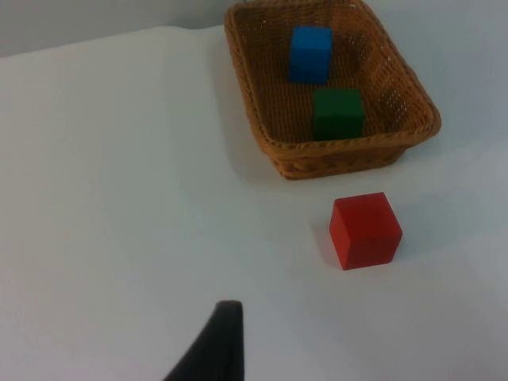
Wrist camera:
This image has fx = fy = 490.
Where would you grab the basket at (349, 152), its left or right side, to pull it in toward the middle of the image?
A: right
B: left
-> B: left
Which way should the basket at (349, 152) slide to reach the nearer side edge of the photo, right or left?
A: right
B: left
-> A: right
